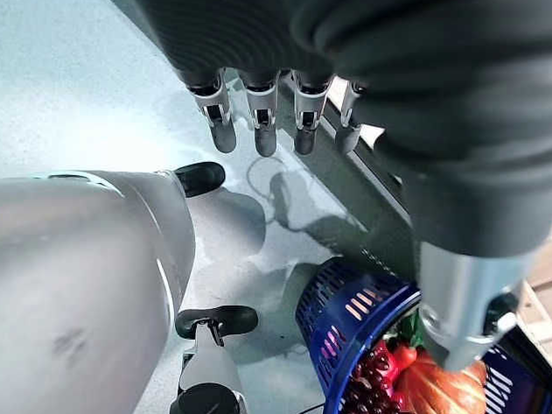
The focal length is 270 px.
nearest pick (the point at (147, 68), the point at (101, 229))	The point at (101, 229).
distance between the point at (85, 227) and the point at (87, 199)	22 millimetres.
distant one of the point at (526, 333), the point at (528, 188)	The point at (526, 333).
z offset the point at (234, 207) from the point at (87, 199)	529 millimetres.
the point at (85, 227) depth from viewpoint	121 millimetres.
